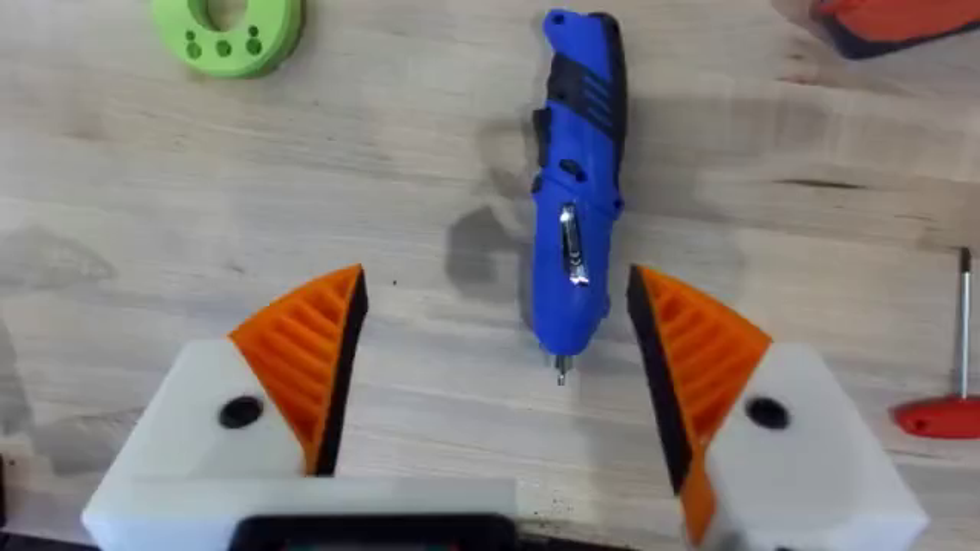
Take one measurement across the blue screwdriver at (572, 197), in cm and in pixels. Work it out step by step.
Real span ~ 5.1 cm
Endpoints: (533, 196), (620, 200)
Span in the image = sqrt((620 - 533)**2 + (200 - 196)**2) = 87 px
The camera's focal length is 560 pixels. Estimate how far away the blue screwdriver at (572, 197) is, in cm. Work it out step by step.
Depth = focal length * real span / span in the image = 560 * 5.1 / 87 = 32.8 cm
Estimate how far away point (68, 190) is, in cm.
38.4
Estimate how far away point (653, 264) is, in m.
0.367
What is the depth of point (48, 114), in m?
0.374
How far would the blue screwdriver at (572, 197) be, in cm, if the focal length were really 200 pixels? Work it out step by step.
Depth = focal length * real span / span in the image = 200 * 5.1 / 87 = 11.7 cm
